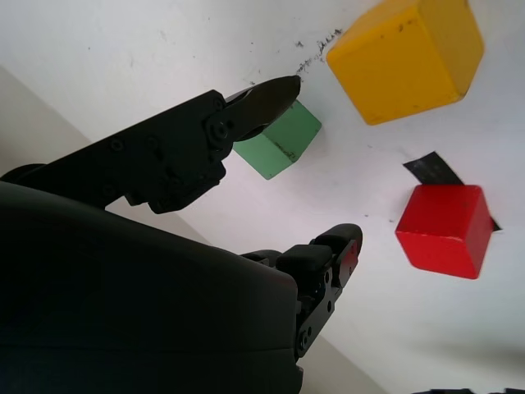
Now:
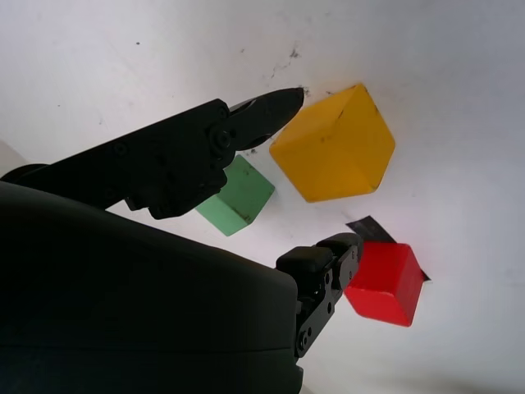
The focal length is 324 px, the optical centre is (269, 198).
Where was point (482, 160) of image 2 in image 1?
out of view
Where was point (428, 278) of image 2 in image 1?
[499, 228]
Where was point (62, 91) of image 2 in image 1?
[92, 30]
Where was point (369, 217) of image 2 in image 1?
[434, 153]
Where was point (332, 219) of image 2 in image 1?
[388, 157]
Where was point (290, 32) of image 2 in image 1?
out of view
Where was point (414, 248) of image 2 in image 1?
[486, 191]
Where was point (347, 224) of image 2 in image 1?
[404, 164]
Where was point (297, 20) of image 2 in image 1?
out of view
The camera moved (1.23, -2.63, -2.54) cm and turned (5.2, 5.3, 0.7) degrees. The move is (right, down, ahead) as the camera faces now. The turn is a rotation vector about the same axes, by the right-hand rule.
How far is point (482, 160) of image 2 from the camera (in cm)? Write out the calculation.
Same point in image 1: out of view, so can't triangulate
Depth ≈ 18.1 cm
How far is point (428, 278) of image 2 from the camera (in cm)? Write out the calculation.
Same point in image 1: (499, 228)
Lens distortion: small
Corrected for the turn = (499, 228) rotated by (-5.2, -5.3, -0.7) degrees = (459, 253)
Disparity in x = 459 − 428 = 31 px
Pixels from centre = 459 − 269 = 190 px
Depth = (focal length × move right − pixels from centre × move ahead) ÷ disparity = (324 × 1.23 − 190 × (-2.54)) ÷ 31 = (398.52 − (-482.6)) ÷ 31 = 881.12 ÷ 31 = 28.4 cm
